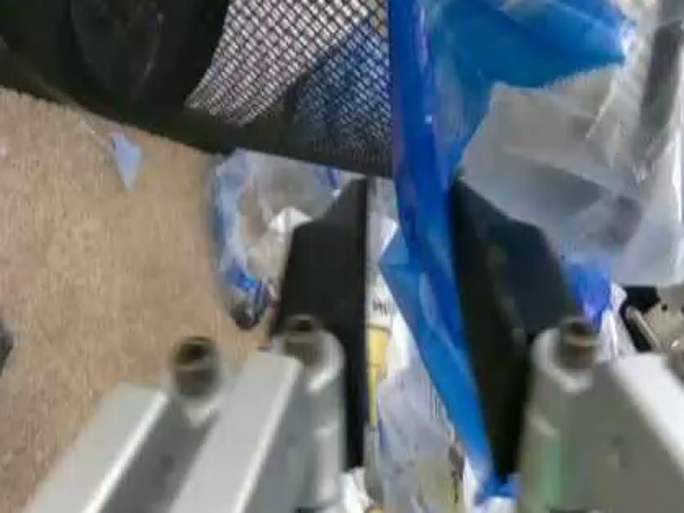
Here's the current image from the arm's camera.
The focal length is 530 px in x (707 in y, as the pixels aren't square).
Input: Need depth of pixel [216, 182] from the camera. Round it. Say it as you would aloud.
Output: Seventy-two centimetres.
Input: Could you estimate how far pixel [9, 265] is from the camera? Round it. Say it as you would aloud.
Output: Forty-seven centimetres.
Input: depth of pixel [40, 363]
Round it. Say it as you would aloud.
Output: Forty-seven centimetres.
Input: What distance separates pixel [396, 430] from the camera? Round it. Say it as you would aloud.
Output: Seventy-eight centimetres.
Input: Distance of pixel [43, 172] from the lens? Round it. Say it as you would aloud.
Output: Fifty-three centimetres.
